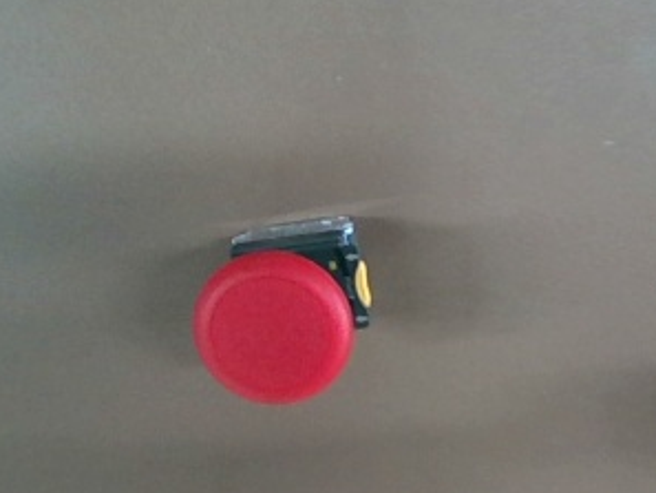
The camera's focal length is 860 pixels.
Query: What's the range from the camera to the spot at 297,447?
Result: Roughly 29.6 cm.
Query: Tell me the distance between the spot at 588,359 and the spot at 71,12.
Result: Roughly 19.5 cm.
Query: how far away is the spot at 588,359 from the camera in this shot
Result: Roughly 28.2 cm.
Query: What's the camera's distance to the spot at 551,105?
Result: Roughly 26.7 cm.
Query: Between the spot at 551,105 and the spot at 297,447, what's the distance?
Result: Roughly 14.2 cm.
